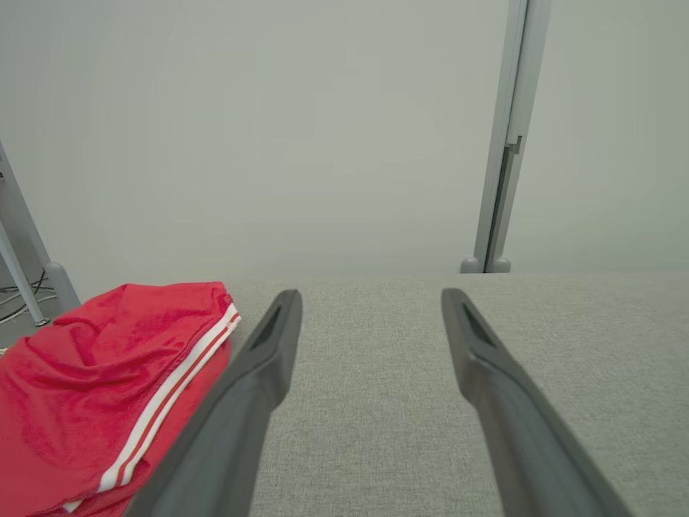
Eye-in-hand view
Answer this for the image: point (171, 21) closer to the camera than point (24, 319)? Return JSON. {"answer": true}
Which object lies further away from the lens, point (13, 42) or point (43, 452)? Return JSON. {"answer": "point (13, 42)"}
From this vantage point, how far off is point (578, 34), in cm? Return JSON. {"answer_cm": 58.5}
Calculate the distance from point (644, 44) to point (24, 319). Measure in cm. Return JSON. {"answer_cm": 171.2}
